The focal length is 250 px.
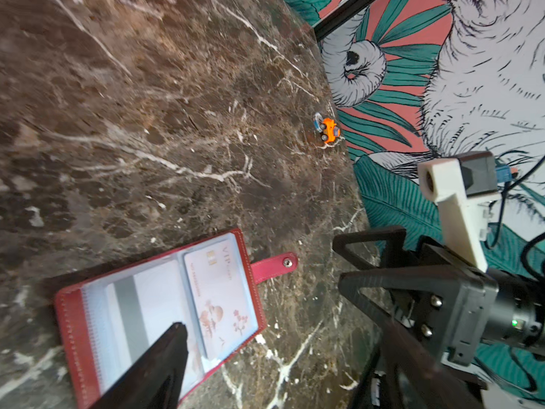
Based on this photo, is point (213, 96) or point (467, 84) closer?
point (213, 96)

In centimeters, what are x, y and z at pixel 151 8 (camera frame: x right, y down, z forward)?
(-12.7, -19.5, 26.0)

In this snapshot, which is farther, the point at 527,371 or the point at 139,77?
the point at 527,371

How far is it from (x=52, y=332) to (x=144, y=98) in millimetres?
182

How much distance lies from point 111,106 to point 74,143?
0.144ft

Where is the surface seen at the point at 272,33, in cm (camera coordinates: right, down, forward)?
(0.1, -30.2, 45.4)

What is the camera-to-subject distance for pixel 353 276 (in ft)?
0.614

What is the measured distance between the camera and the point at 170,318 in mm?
198

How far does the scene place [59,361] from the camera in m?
0.156

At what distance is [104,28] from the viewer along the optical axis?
0.217 metres

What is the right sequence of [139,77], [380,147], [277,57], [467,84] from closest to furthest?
1. [139,77]
2. [277,57]
3. [467,84]
4. [380,147]

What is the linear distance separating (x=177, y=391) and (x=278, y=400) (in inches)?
9.02

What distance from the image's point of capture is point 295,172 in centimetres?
40.7

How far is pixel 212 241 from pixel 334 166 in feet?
1.214

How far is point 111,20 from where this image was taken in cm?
22.4

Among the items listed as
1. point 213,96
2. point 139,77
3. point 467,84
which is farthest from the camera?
point 467,84

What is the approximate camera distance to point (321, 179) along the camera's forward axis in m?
0.472

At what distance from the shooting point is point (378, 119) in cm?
64.9

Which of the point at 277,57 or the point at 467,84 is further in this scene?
the point at 467,84

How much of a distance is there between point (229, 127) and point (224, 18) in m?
0.170

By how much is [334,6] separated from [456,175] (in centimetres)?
66.3

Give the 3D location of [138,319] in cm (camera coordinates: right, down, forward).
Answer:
(-9.4, 7.6, 18.2)

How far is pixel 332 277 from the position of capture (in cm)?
42.0
